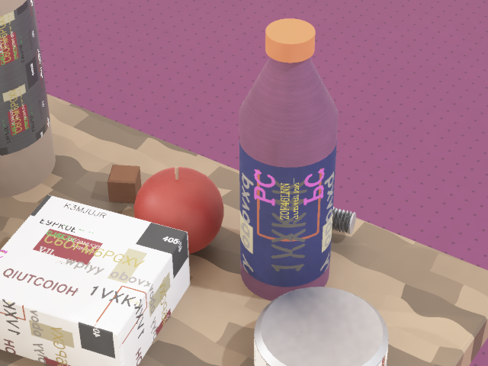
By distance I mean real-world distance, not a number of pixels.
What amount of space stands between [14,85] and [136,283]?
0.192 meters

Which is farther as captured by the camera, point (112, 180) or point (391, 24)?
point (391, 24)

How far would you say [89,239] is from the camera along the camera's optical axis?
0.755m

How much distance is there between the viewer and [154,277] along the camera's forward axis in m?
0.725

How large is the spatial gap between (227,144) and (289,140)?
5.973ft

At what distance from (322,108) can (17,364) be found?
0.259m

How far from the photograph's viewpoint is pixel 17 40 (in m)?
0.800

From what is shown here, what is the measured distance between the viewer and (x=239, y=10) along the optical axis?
117.20 inches

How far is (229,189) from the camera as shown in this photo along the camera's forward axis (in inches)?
34.45

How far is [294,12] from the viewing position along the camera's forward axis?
2.966 meters

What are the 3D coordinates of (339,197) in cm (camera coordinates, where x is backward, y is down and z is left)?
(-236.2, 3.0, -20.1)

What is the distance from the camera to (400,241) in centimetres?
82.6

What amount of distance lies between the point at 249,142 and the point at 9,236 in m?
0.227

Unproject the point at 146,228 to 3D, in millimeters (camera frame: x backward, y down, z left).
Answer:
(-763, 31, 67)

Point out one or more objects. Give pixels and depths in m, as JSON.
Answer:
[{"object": "cube", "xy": [123, 183], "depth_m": 0.850}]

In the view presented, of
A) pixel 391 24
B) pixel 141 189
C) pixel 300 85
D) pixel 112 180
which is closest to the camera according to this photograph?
pixel 300 85

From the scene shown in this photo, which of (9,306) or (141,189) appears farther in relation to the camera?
(141,189)

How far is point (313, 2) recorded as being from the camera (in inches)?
118.36
